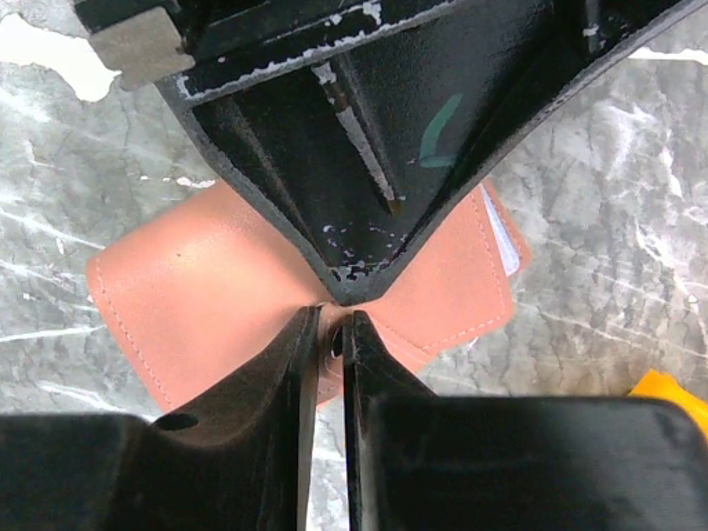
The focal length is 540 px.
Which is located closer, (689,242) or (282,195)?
(282,195)

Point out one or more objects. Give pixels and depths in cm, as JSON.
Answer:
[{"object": "card holder", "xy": [189, 298], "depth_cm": 14.2}]

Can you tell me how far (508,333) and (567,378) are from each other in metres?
0.03

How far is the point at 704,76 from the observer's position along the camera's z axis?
171 millimetres

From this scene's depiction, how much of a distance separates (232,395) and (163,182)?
0.280 feet

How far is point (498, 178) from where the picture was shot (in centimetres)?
17.0

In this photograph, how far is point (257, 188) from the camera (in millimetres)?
99

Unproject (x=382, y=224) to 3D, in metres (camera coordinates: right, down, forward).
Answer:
(0.006, -0.009, 0.116)

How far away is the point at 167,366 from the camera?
0.15 meters

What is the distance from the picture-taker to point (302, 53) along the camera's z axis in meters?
0.07

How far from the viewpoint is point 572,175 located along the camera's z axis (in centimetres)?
17.4

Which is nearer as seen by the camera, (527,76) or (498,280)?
(527,76)

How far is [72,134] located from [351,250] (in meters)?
0.08

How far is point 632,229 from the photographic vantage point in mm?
185

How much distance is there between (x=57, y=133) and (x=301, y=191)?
8.1cm

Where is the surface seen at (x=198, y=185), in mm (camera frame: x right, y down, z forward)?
(-45, -23, 154)

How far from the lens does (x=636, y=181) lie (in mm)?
179

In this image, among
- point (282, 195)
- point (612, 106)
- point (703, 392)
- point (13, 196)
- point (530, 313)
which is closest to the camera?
point (282, 195)
